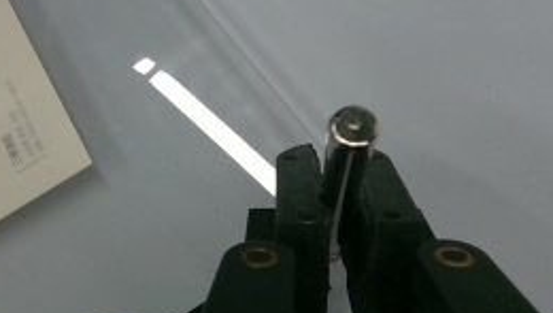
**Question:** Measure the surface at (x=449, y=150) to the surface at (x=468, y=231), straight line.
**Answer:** 2.3 centimeters

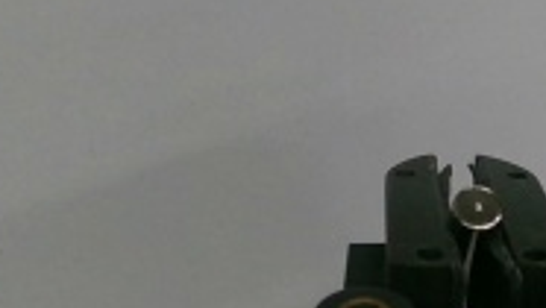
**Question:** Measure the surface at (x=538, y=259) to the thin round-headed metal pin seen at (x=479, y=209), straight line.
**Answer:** 1.2 centimeters

